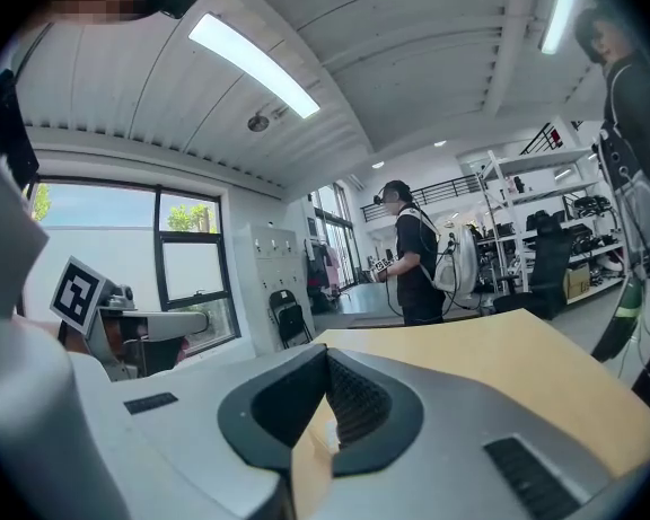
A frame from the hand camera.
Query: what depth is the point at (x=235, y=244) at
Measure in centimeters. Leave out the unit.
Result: 213.1
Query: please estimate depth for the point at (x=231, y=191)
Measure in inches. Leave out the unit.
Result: 89.5
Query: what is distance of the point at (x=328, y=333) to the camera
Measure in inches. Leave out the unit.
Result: 34.5
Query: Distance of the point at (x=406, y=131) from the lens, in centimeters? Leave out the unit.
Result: 196.3
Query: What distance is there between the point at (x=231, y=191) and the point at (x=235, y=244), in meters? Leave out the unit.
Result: 0.839
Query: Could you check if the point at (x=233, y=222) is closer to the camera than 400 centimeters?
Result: Yes
